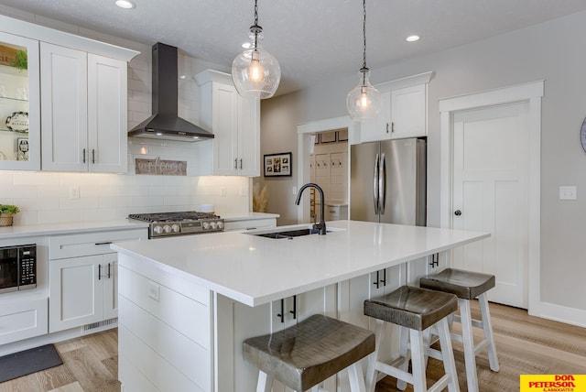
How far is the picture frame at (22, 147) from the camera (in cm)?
279.3
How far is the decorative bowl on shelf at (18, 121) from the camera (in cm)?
279.5
